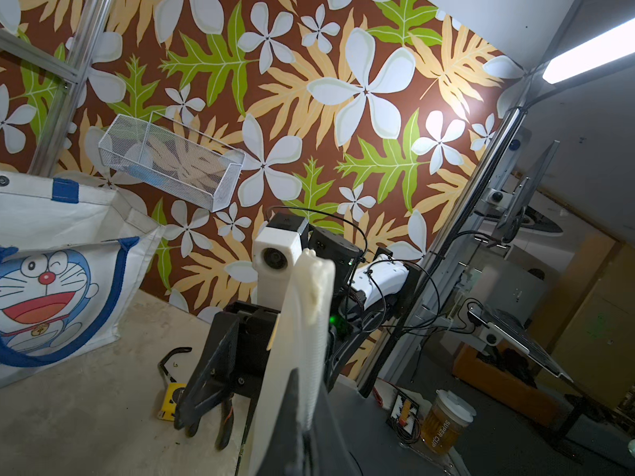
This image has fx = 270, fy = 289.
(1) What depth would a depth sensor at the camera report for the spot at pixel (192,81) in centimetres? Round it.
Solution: 65 centimeters
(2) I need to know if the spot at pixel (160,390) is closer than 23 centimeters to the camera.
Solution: no
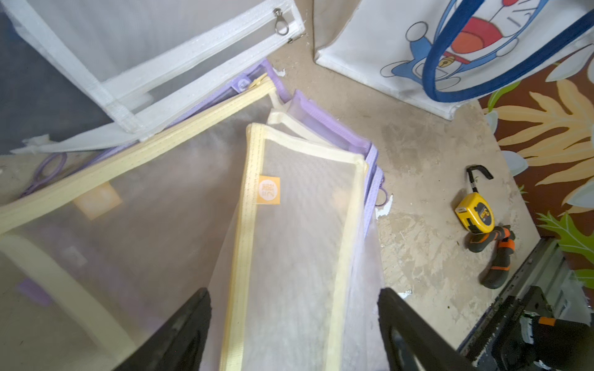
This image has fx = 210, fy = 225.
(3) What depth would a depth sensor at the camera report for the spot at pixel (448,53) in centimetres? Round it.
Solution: 27 centimeters
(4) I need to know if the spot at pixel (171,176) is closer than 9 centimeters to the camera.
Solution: no
